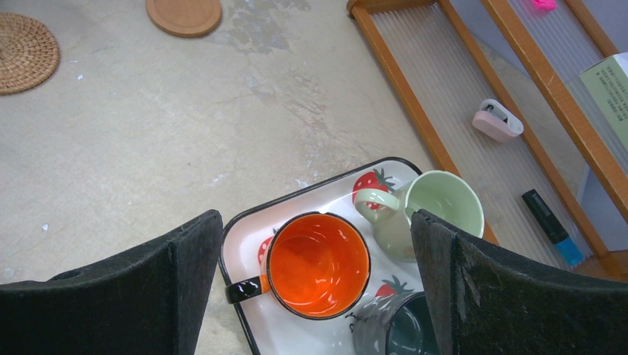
Where along the depth axis is the pale green cup located at (x=439, y=192), counting from the camera (centimetres)? Answer in JSON.
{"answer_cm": 33.9}

Do we move right or left to line up with the pale green cup located at (x=439, y=192)? Answer in JSON.
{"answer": "right"}

Which way is the strawberry tray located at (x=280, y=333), left or right of the gripper jaws? Answer in JSON.
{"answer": "left"}

Please identify which of the dark grey-teal cup located at (x=398, y=310) and the orange cup located at (x=315, y=275) is closest to the gripper fingertips. Answer in JSON.
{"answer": "dark grey-teal cup"}

From the tips of the fingers, how far forward along the approach axis is the marker (centimetres)? Answer in JSON.
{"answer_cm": 14.2}

how far sideways is the marker from the tool tip
Answer in centimetres. Answer in JSON. Positive means right.
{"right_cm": 29.9}

